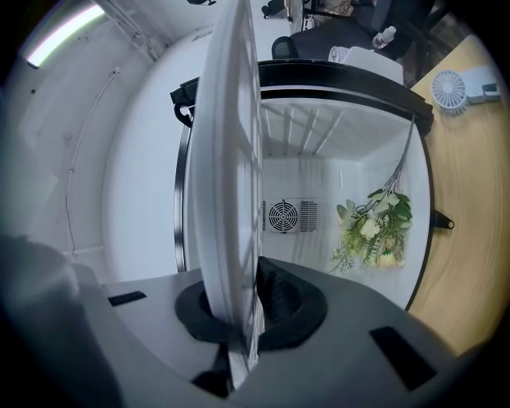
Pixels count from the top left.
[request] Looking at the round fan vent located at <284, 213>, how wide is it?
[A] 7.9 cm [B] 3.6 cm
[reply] A
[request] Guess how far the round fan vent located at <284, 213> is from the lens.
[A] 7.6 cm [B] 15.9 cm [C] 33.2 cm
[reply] C
